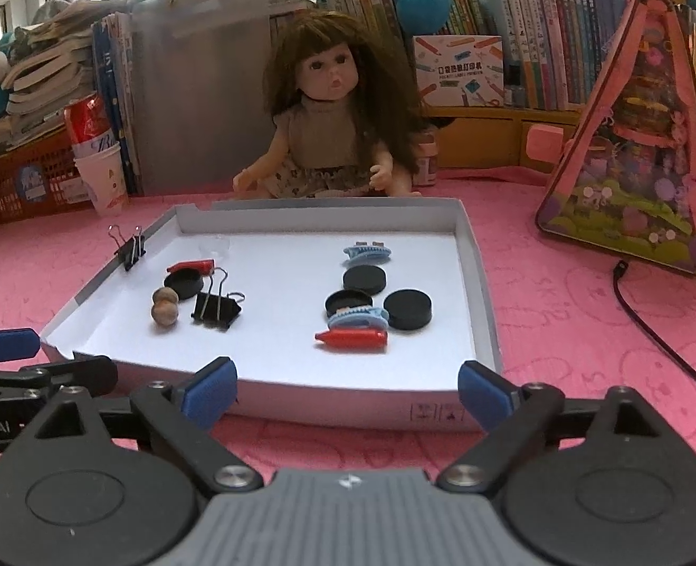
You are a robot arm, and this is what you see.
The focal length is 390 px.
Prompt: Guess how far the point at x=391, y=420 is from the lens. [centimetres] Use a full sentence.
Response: The range from the camera to the point at x=391, y=420 is 18.8 cm.

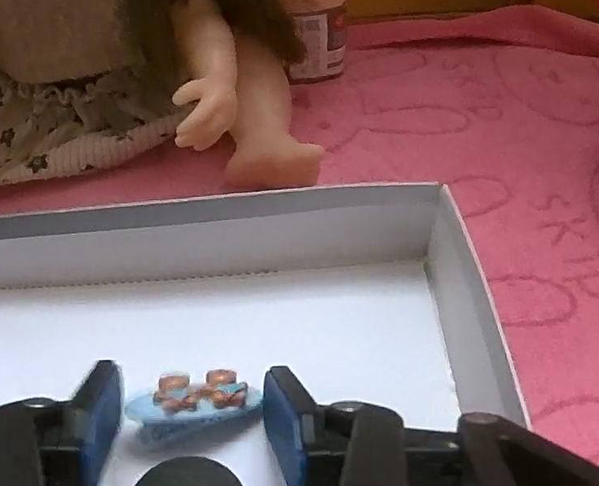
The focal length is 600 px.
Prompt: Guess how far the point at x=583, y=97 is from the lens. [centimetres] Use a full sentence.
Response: The range from the camera to the point at x=583, y=97 is 27.6 cm.

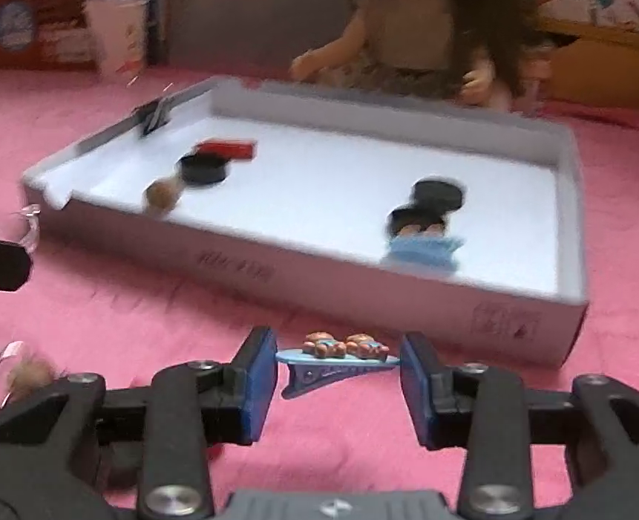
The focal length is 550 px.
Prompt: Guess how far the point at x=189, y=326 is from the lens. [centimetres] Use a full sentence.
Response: The range from the camera to the point at x=189, y=326 is 24.1 cm.

